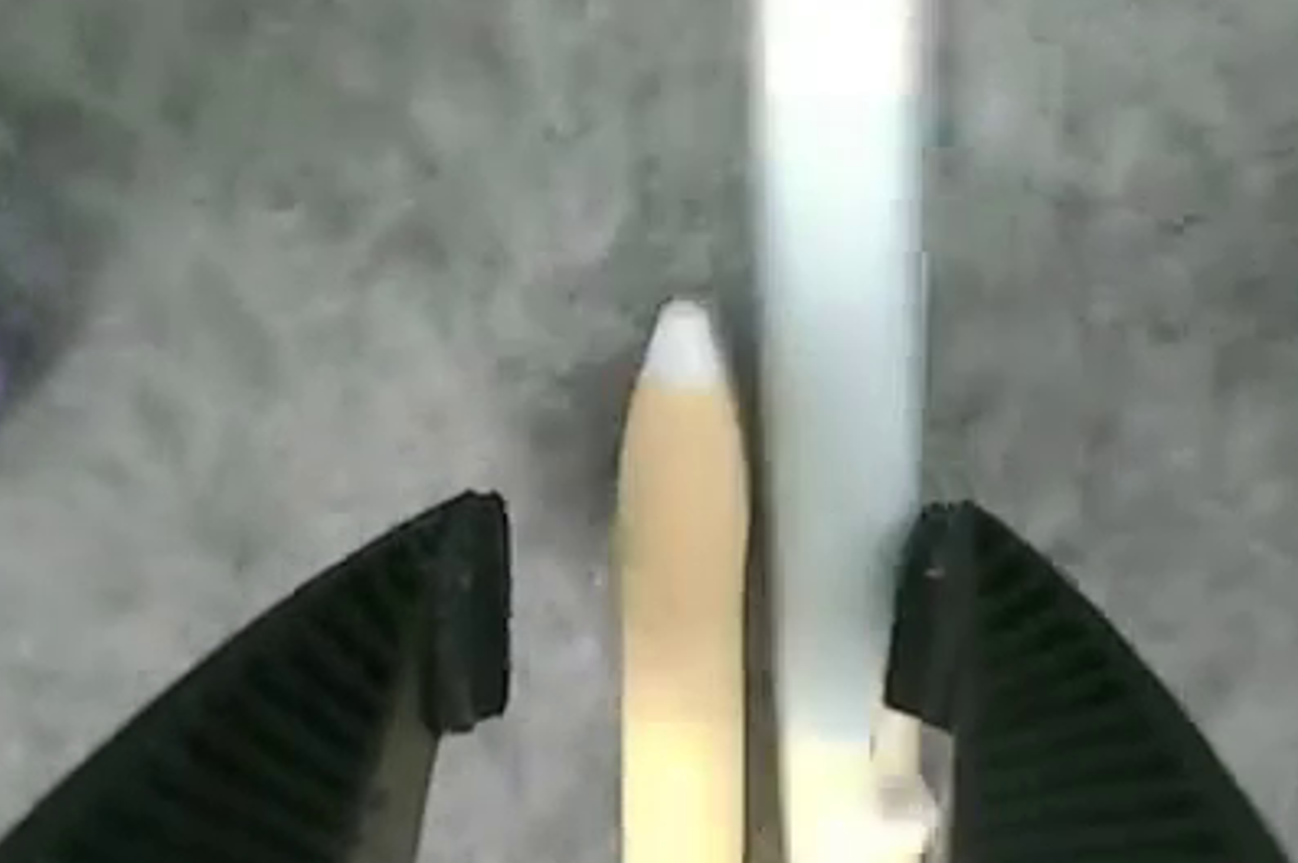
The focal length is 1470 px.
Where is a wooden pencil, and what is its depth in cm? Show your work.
Pixel: (681, 635)
Edges: (623, 694), (747, 696)
Span in the image = √((747 - 623)² + (696 - 694)²) = 124 px
True span ≈ 1.1 cm
Depth = focal length × true span / span in the image = 1470 × 1.1 / 124 = 13.0 cm
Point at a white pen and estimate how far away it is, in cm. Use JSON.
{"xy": [838, 341], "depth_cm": 12.3}
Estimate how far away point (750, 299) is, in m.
0.125
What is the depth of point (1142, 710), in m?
0.101
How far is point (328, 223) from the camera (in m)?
0.121
